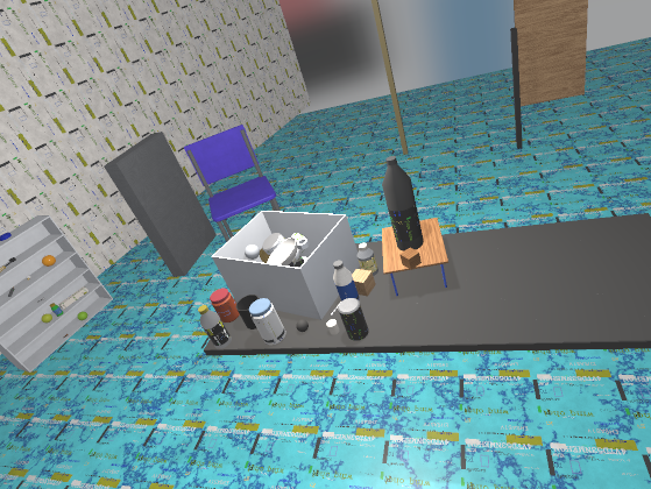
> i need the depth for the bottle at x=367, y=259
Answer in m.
1.45m.
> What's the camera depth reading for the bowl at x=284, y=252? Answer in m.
1.47m.
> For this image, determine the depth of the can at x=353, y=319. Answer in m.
1.21m.
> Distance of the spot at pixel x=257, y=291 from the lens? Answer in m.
1.48m.
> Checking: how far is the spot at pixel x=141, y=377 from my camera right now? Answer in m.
2.36m.
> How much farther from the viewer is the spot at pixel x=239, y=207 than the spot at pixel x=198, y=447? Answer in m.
0.84m.
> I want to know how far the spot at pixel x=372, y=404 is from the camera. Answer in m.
1.78m.
